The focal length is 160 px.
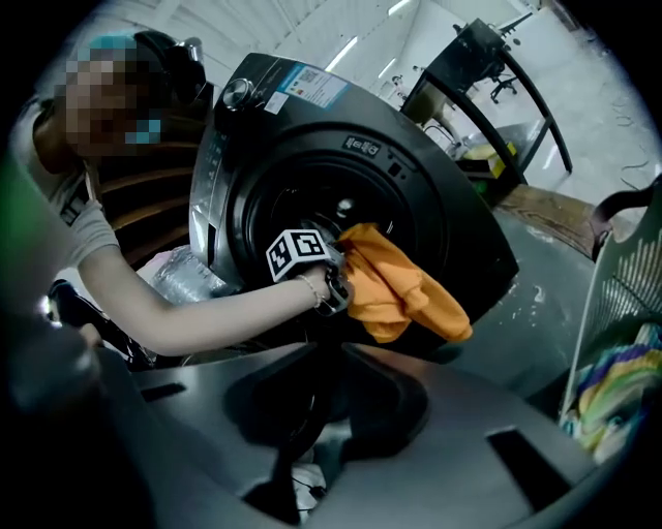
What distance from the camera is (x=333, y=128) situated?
0.653 feet

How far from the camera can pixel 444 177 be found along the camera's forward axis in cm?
20.9

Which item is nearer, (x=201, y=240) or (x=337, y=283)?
(x=337, y=283)

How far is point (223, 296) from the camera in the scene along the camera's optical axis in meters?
0.556

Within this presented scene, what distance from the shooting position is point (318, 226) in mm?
764

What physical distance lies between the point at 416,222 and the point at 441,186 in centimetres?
7.8

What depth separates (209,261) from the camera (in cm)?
40.9

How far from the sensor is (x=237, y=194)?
27.8cm

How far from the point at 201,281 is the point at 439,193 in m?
0.822

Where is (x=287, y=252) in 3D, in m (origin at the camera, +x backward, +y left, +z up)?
(-0.236, 0.073, 0.021)

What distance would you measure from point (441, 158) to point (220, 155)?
1.339 ft

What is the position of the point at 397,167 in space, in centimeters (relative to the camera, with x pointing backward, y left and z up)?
(-22.0, -10.5, 16.2)

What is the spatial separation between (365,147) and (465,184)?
0.621ft

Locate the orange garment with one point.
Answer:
(403, 285)

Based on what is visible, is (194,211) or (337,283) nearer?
(337,283)

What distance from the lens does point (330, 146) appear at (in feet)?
0.716

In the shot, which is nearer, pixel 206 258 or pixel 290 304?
pixel 290 304

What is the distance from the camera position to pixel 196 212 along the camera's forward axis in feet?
1.039
